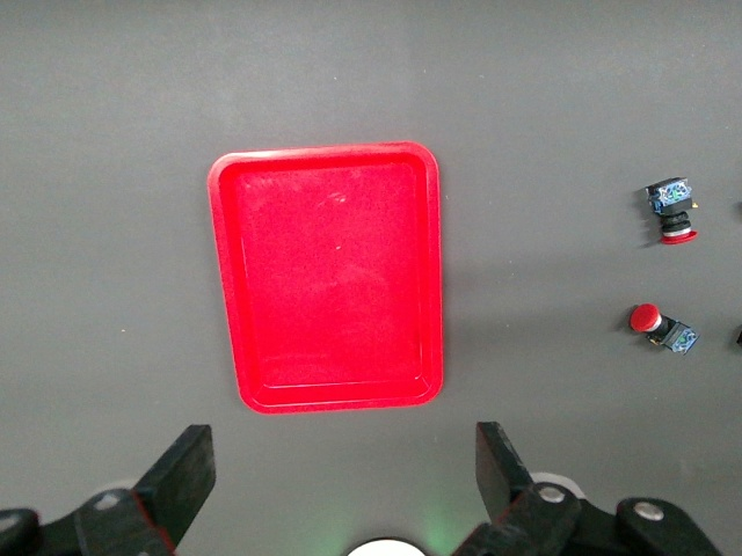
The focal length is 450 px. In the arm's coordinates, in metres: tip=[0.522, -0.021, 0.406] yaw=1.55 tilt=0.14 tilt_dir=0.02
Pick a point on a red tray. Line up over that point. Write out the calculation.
Red tray: pixel (331, 278)
Going straight down, the gripper lands at: (364, 257)
Offset right in the image ≈ -0.043 m
Offset up in the image ≈ -0.026 m
Image right, in the arm's axes = (cos(yaw), sin(yaw)) = (cos(1.55), sin(1.55)) = (0.021, 1.000)
Image up, in the arm's axes = (-sin(yaw), cos(yaw)) = (-1.000, 0.021)
Move = offset right * image right + offset up * image up = -0.043 * (0.021, 1.000) + (-0.026) * (-1.000, 0.021) = (0.025, -0.044) m
New position = tip + move = (0.522, -0.021) + (0.025, -0.044) = (0.547, -0.065) m
Length of the move = sqrt(0.025^2 + (-0.044)^2) = 0.051 m
Lined up before the move (within 0.02 m)? 0.051 >= 0.02, so no
